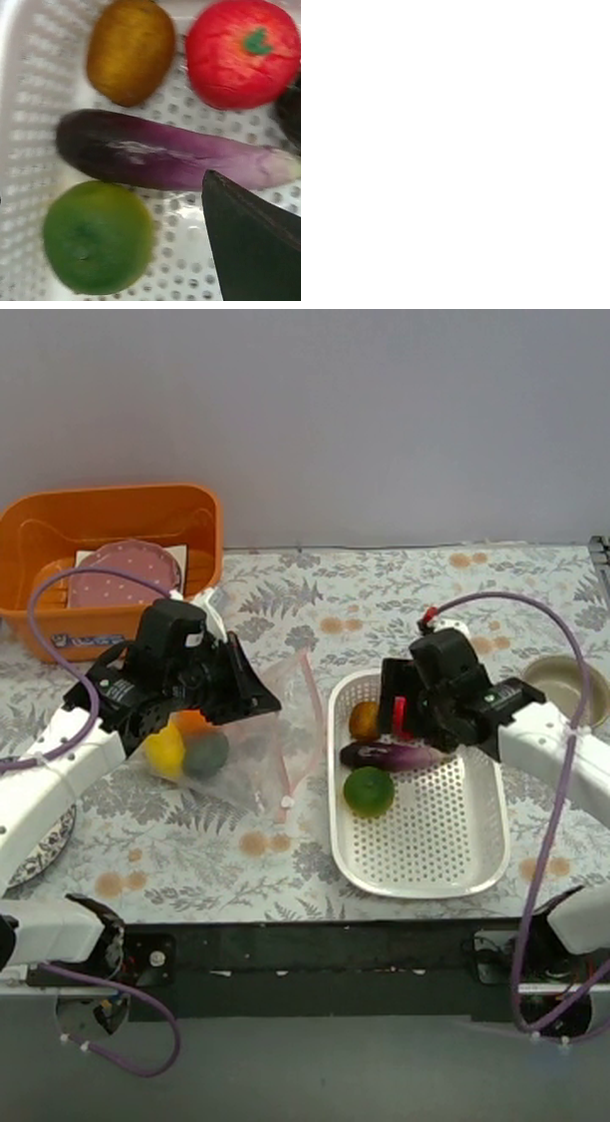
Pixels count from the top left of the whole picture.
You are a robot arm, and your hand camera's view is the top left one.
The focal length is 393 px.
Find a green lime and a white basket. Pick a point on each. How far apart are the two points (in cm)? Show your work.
Green lime: pixel (98, 235), depth ≈ 23.4 cm
White basket: pixel (19, 88), depth ≈ 23.0 cm
Gap in the image plane ≈ 9.9 cm
Depth gap = 23.4 − 23.0 = 0.4 cm
Distance = √(gap in the image plane² + depth gap²) = √(9.9² + 0.4²) = 9.9 cm
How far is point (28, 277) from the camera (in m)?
0.277
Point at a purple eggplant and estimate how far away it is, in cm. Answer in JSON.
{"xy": [163, 153], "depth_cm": 23.4}
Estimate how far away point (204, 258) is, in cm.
27.1
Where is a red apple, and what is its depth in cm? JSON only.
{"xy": [242, 51], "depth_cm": 19.3}
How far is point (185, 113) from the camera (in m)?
0.267
